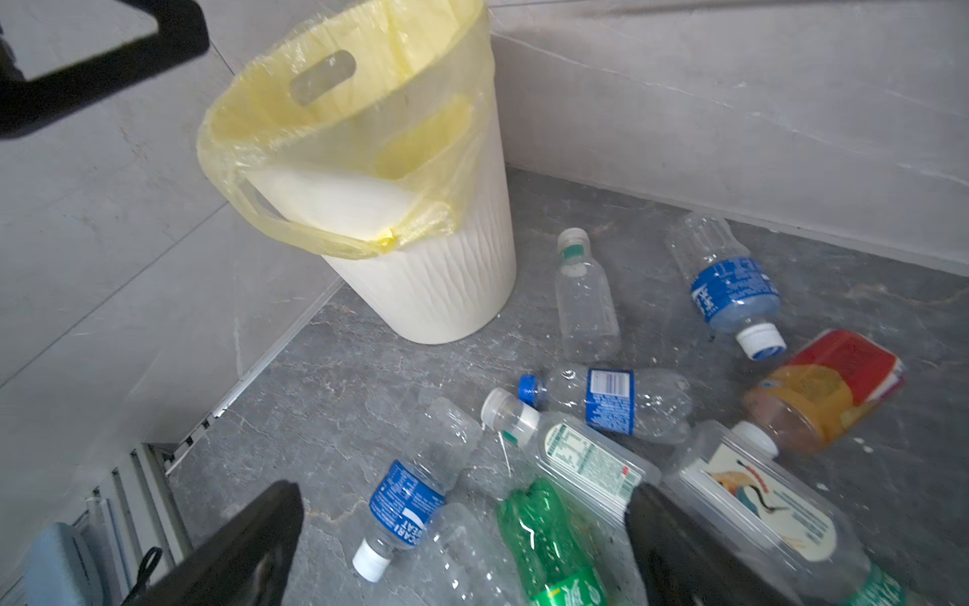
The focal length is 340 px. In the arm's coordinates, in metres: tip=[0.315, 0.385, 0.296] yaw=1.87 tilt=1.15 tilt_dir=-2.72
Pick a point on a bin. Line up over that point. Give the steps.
Bin: at (445, 293)
Spot straight below the gripper: (535, 555)
Offset right in the picture ~ -0.064 m
Offset up in the picture ~ 0.225 m
Picture right, in the arm's axes = (cos(yaw), sin(yaw)) = (cos(1.87), sin(1.87)) = (-0.295, 0.956)
Picture up, in the arm's axes = (-sin(yaw), cos(yaw)) = (-0.956, -0.295)
Move = offset right * picture right + offset up * picture up = -0.064 * (-0.295, 0.956) + 0.225 * (-0.956, -0.295) = (-0.196, -0.128) m
Target = tip + move = (0.315, 0.385) + (-0.196, -0.128) = (0.119, 0.257) m
Distance to move = sqrt((-0.196)**2 + (-0.128)**2) = 0.234 m
Already lined up (within 0.02 m)? 0.234 >= 0.02, so no
